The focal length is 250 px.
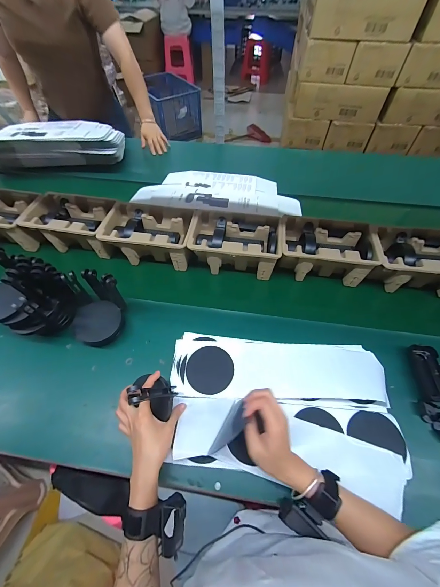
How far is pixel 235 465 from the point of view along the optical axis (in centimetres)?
40.9

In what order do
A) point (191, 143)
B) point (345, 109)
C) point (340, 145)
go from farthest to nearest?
point (340, 145)
point (345, 109)
point (191, 143)

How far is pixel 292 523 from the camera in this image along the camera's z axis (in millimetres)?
344

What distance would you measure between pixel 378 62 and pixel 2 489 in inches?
97.97

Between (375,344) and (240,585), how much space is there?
482 millimetres

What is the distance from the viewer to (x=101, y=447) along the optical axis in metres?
0.452

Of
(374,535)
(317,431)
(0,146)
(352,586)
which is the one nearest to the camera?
(352,586)

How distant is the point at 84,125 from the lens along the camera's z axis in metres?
1.017

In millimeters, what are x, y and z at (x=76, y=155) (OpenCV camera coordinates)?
(-561, -541, 964)

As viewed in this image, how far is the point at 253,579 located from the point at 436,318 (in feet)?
2.416

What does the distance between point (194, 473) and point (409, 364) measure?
0.476 m

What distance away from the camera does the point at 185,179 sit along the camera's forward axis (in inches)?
31.61

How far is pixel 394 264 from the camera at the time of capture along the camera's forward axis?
1.816ft

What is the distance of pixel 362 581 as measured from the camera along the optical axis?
0.219 meters

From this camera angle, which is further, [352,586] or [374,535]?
[374,535]

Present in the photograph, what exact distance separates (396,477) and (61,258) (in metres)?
0.948

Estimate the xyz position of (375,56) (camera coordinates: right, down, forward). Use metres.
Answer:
(0.805, -1.230, 1.280)

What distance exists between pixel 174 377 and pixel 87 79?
1292 mm

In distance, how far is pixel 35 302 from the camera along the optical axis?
510 mm

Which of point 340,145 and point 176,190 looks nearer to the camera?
point 176,190

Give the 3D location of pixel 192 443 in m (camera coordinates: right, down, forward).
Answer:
(-0.046, 0.247, 0.406)

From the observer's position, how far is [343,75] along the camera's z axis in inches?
53.56

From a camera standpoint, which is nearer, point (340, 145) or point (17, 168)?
point (17, 168)
